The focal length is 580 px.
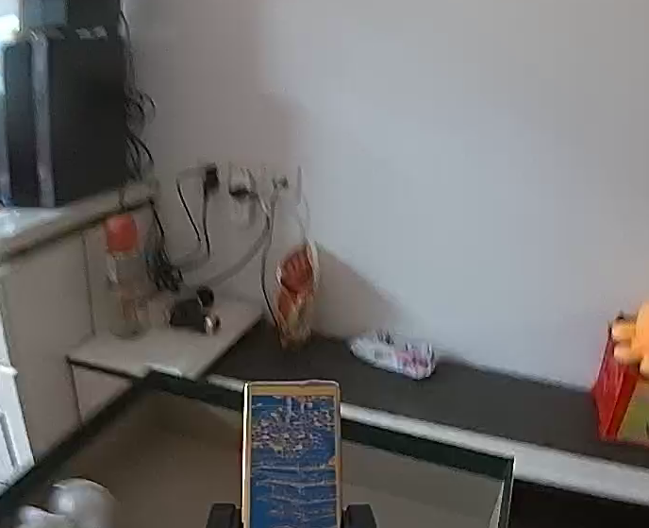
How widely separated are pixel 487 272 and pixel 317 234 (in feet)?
1.275

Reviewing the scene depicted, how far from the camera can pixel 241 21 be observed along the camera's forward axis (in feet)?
4.083

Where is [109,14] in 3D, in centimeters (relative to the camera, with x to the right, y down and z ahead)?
(-47.1, -59.4, 119.1)

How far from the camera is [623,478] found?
0.911 meters

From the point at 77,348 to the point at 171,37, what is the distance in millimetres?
761

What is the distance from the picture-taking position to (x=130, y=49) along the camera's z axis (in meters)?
1.336

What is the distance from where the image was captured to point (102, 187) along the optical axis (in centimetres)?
125.8

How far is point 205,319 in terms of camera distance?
124.4 cm

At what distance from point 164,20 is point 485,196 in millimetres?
848

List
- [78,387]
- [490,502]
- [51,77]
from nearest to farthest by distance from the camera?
[490,502]
[51,77]
[78,387]

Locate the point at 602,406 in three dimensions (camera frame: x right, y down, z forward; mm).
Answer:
(590, 275, 1102)

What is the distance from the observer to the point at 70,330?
1.150 meters

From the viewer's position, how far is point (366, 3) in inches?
45.70

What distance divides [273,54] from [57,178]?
536 millimetres

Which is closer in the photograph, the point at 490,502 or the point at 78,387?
the point at 490,502

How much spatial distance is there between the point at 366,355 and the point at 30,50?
974 millimetres

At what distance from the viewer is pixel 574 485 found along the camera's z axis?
90.3cm

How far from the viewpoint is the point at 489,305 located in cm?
125.7

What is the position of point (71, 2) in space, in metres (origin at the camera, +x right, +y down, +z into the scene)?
(-0.512, -0.579, 1.065)

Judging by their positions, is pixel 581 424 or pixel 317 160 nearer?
pixel 581 424

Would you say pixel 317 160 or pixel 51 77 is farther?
pixel 317 160

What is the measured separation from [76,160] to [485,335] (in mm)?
974

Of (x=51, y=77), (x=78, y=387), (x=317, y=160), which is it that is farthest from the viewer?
(x=317, y=160)
